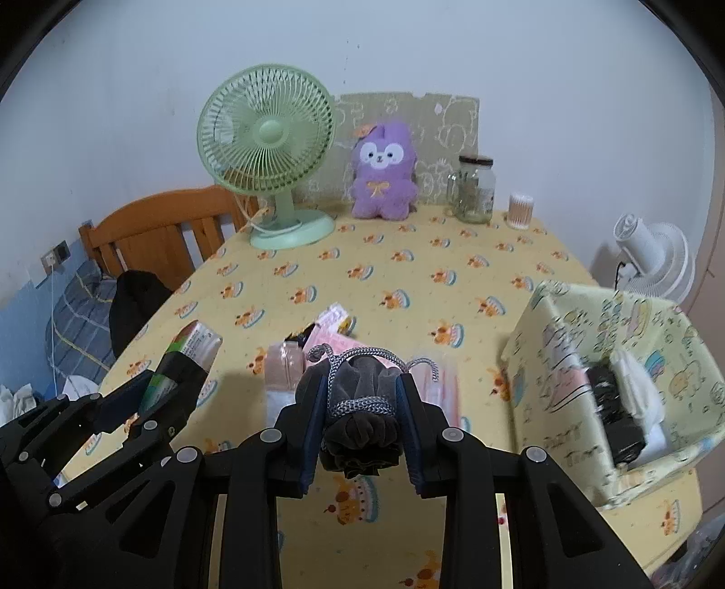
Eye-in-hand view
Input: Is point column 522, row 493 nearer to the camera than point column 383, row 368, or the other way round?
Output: Point column 522, row 493
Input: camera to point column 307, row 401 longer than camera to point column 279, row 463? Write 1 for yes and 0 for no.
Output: 1
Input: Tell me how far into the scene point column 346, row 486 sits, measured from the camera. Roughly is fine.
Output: 7 in
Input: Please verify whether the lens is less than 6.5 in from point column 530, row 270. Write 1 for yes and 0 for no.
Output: 0
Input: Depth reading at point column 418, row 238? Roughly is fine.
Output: 18 in
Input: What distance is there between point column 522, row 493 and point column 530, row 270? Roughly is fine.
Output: 16 in
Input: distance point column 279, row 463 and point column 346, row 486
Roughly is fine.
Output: 5 in
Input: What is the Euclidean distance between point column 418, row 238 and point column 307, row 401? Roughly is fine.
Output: 17 in
